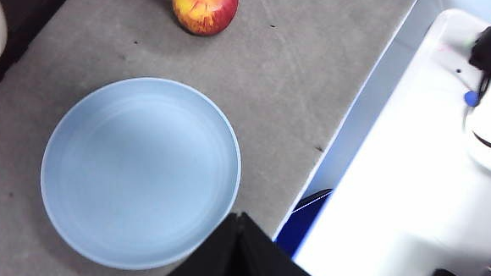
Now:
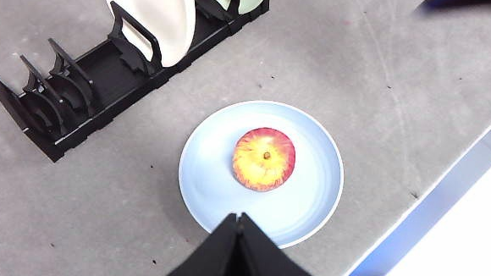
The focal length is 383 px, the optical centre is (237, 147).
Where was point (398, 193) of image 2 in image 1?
[302, 150]
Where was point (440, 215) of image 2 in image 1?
[349, 163]
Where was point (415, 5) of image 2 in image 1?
out of view
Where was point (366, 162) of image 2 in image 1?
[264, 124]
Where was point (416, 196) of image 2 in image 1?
[321, 149]
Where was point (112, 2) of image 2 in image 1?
out of view
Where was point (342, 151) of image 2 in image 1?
[235, 117]
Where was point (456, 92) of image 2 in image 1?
[345, 16]
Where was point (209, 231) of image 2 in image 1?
[100, 260]
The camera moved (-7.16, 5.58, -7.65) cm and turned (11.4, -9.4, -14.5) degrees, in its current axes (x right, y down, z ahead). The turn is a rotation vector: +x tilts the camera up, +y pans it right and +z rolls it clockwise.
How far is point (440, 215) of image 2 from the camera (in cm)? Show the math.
Match in image 1: (349, 163)
Lens distortion: small
With the camera's turn undone = (349, 163) rotated by (-11.4, 9.4, 14.5) degrees = (408, 283)
Shift in y = 283 - 215 = 68 px
Pixels from centre = 283 - 147 = 136 px
Depth = (focal length * move down - pixels from centre * move ahead) / shift = (383 * 5.58 - 136 * (-7.65)) / 68 = (2137.14 - (-1040.4)) / 68 = 3177.54 / 68 = 46.7 cm
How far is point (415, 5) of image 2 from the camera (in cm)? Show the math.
Match in image 1: out of view, so can't triangulate
Depth ~ 61.7 cm
